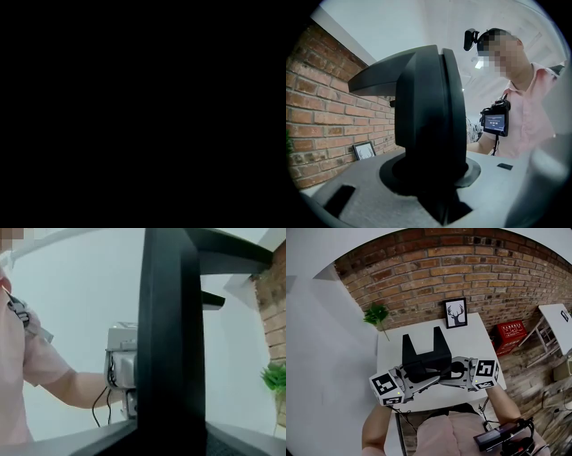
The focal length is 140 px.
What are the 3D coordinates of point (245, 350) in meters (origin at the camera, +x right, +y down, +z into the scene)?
(0.428, 0.033, 0.501)

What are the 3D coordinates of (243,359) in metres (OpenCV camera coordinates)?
(0.415, 0.073, 0.496)

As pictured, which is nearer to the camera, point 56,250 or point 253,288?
point 253,288

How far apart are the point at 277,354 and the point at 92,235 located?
1332mm

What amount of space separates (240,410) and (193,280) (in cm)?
61.0

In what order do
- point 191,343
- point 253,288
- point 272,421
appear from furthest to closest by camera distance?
point 253,288, point 272,421, point 191,343

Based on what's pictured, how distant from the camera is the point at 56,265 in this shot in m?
0.892

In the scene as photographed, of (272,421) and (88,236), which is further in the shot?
(88,236)

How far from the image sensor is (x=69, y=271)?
86.1 cm

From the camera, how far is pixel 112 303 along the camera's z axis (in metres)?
0.758

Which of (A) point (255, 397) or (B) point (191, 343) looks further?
(A) point (255, 397)

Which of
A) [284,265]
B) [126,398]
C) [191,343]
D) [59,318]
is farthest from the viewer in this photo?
[59,318]

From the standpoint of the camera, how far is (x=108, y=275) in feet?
2.637

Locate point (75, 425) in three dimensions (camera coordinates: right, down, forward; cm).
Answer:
(-33.8, 39.0, 61.2)

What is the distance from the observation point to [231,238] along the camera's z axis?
0.105 m

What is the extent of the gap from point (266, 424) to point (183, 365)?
0.687m

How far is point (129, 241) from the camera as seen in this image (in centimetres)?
85.6

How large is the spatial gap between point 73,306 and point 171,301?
2.732 ft

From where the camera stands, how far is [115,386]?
0.651 feet

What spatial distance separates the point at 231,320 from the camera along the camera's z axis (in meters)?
0.538

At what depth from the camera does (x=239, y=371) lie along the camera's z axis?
0.493m

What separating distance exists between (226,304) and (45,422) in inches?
42.33

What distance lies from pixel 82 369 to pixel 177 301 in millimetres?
717
